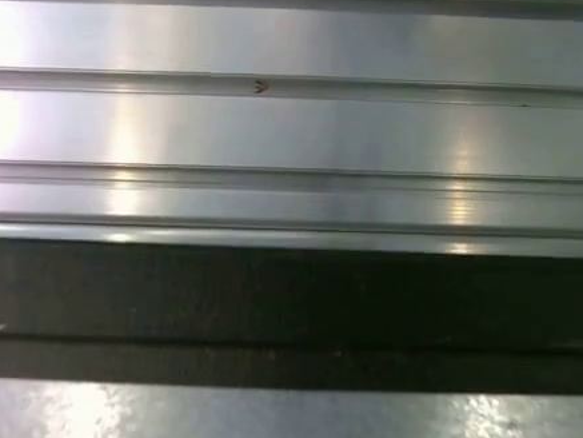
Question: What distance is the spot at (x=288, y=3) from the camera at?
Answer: approx. 227 millimeters

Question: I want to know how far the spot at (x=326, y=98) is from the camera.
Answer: approx. 228 millimeters

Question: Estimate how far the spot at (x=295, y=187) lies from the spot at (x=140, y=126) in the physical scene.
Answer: approx. 71 millimeters

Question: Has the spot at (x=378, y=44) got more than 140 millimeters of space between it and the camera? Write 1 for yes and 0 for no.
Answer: 1

